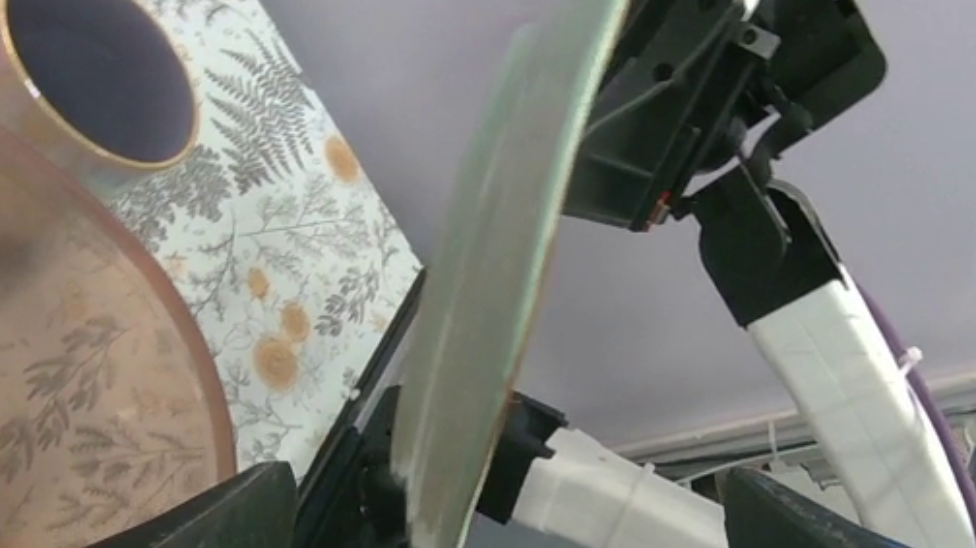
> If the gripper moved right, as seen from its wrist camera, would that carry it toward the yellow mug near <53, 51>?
no
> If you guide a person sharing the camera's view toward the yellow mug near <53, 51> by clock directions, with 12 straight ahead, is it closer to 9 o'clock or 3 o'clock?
9 o'clock
